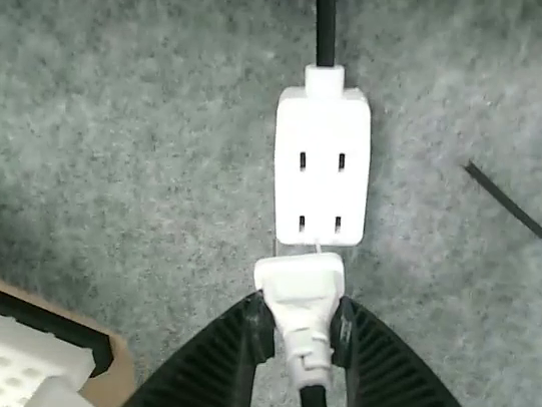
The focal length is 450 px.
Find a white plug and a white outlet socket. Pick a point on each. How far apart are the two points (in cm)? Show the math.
White plug: at (300, 282), depth ≈ 12.4 cm
White outlet socket: at (322, 198), depth ≈ 14.4 cm
Offset in the image plane ≈ 2.5 cm
Depth offset = 14.4 - 12.4 = 2.0 cm
Total distance = √(offset in the image plane² + depth offset²) = √(2.5² + 2.0²) = 3.2 cm
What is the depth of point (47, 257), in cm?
17.2
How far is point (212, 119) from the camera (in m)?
0.155
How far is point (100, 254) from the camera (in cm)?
17.3
